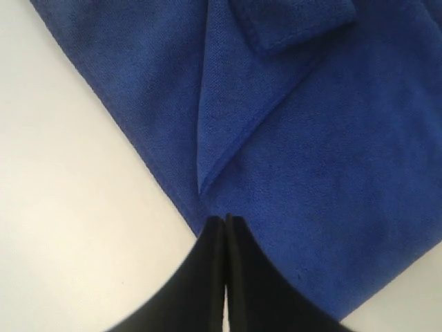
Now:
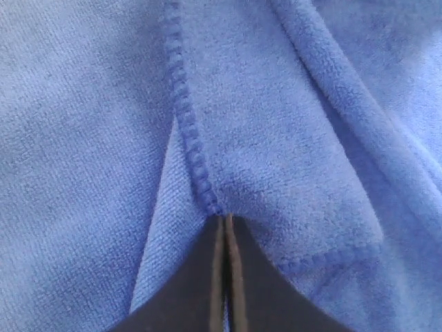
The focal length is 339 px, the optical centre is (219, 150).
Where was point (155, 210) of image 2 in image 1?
[209, 7]
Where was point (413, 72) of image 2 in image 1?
out of view
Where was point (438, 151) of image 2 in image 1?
out of view
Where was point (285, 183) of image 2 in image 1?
out of view
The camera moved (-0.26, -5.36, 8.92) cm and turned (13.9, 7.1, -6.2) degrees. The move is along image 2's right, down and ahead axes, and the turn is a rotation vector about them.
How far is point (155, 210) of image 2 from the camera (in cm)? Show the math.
In image 1: (209, 7)
Lens distortion: small
Without the rotation = (209, 7) rotated by (-13.9, -7.1, 6.2) degrees = (179, 93)
Shift in y = 93 - 210 = -117 px
Pixels from centre = 93 - 150 = -57 px
Depth = (focal length * move down - pixels from centre * move ahead) / shift = (339 * (-5.36) - (-57) * 8.92) / (-117) = (-1817.04 - (-508.44)) / (-117) = -1308.6 / (-117) = 11.2 cm
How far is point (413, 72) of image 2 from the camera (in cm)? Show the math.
In image 1: out of view, so can't triangulate
Depth by eye ~ 16.2 cm
